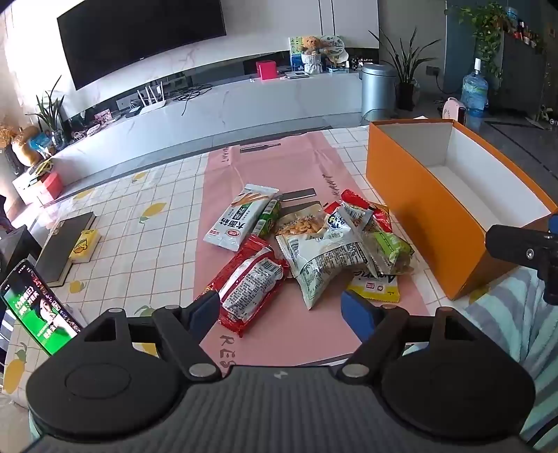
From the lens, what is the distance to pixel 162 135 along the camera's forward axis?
160.5 centimetres

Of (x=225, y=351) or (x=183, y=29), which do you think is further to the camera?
(x=183, y=29)

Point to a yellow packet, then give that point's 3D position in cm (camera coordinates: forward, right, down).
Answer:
(375,288), at (29.7, 11.8, 6.7)

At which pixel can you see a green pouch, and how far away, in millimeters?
(392, 246), 283 millimeters

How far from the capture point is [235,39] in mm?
1435

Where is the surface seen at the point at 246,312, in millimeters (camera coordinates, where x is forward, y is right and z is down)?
(290, -38, 91)

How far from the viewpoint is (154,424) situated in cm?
3.8

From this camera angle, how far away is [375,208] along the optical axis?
1.020 ft

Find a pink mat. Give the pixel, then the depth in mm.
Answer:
[279, 164], 530 mm

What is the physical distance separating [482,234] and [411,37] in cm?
225.4

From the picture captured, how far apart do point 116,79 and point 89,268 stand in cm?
182.1

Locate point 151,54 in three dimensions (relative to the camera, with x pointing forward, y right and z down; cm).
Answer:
(129.7, -86.8, -122.1)

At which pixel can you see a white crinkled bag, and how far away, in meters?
(324,258), 0.282 meters

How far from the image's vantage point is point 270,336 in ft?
0.92

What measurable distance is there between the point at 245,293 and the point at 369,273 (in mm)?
154

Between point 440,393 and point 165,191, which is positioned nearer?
point 440,393

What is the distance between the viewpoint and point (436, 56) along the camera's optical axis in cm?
162.0

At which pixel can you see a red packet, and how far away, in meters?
(248, 282), 0.299 meters

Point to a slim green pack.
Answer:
(269, 218)

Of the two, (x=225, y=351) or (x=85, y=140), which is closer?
(x=225, y=351)

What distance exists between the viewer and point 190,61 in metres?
1.49

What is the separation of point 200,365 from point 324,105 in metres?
1.91

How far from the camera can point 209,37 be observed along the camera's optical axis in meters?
1.32
